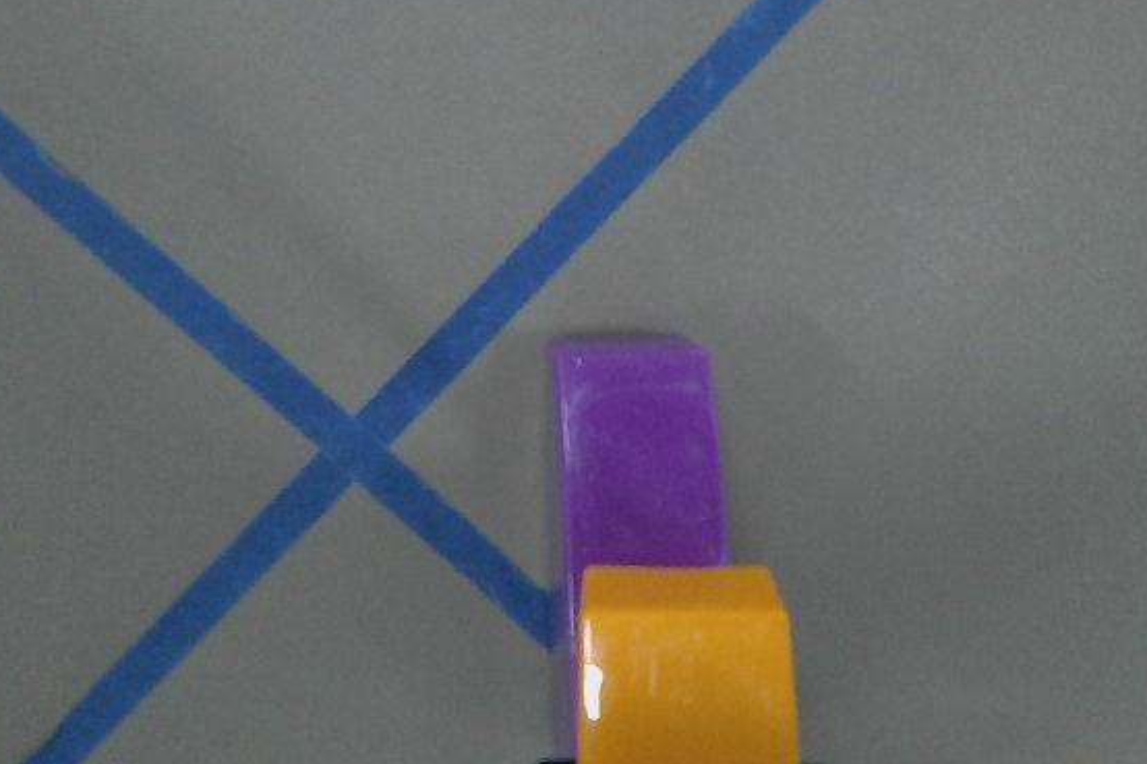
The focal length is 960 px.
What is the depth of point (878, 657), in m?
0.217
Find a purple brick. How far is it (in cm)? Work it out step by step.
Location: (638, 452)
Edge pixels: (565, 545), (728, 541)
Size in the image = √((728 - 565)² + (545 - 541)²) = 163 px
Actual size ≈ 3.1 cm
Distance from the camera = focal length × actual size / size in the image = 960 × 3.1 / 163 = 18.3 cm
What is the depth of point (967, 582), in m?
0.217
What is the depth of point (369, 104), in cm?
19.7
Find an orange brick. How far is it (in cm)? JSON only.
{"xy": [686, 676], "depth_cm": 13.6}
